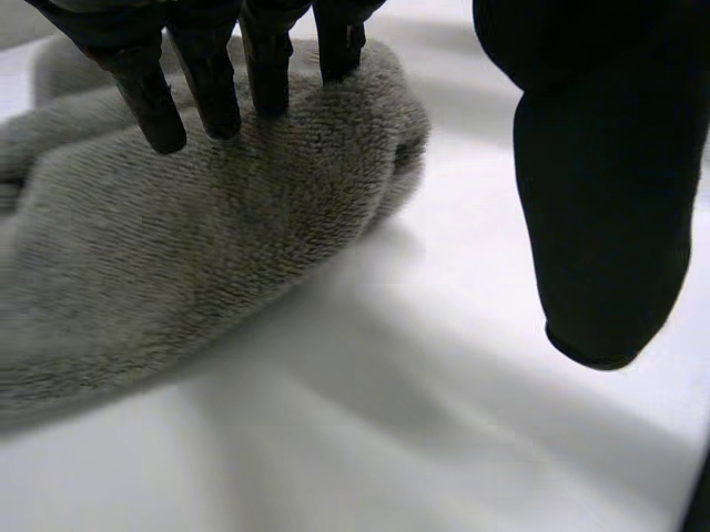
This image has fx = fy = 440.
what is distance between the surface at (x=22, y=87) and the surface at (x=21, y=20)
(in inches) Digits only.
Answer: 7.7
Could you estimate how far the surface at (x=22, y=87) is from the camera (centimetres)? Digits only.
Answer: 54.9
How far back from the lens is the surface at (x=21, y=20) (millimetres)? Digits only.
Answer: 654
